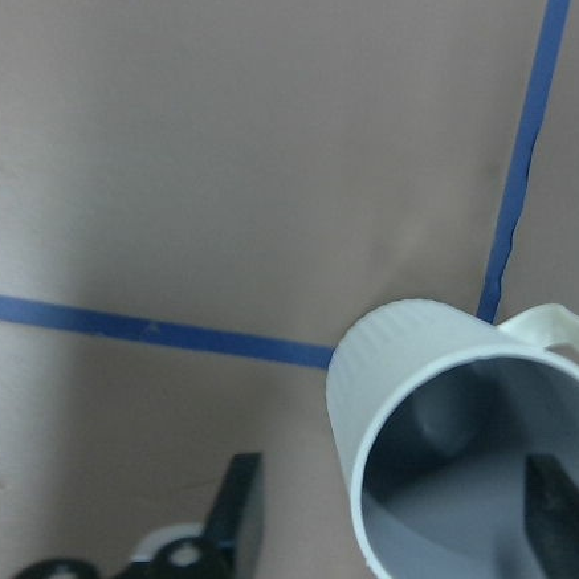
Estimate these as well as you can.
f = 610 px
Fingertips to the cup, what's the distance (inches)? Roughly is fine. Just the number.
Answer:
6
